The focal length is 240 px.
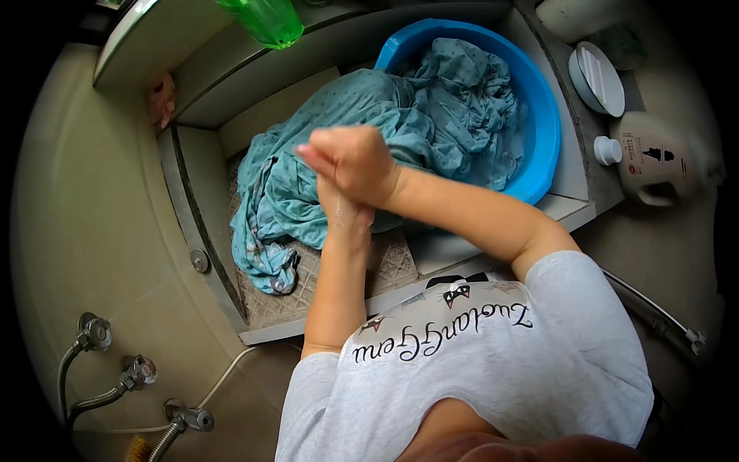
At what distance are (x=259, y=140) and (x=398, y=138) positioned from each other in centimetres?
26.8

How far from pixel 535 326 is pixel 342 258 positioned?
0.228 metres

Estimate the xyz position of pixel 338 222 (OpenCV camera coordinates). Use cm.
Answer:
(-3.9, -1.9, 26.9)

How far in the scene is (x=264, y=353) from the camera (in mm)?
470

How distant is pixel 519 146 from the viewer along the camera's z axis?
392mm

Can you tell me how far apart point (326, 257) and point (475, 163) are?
346mm

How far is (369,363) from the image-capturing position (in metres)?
0.209

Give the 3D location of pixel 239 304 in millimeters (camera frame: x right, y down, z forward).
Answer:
(-257, 126, 391)

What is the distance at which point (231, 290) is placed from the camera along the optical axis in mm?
388

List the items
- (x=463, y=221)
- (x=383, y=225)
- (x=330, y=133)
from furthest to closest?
(x=383, y=225) > (x=463, y=221) > (x=330, y=133)

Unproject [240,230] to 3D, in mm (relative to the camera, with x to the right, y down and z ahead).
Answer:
(-220, -13, 352)

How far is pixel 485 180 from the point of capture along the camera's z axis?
44.0cm

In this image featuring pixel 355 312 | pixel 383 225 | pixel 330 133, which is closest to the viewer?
pixel 330 133

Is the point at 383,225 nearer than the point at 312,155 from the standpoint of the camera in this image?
No

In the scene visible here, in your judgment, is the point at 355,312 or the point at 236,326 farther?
the point at 236,326

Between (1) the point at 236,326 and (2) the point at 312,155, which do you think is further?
(1) the point at 236,326

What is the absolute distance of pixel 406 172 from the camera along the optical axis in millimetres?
255

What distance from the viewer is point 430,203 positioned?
245mm

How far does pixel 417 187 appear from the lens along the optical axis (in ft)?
0.811

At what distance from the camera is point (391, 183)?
0.244 metres

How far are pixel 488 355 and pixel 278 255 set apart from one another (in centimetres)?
34.5

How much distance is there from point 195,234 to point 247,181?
0.138m

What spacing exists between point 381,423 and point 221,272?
0.376 metres
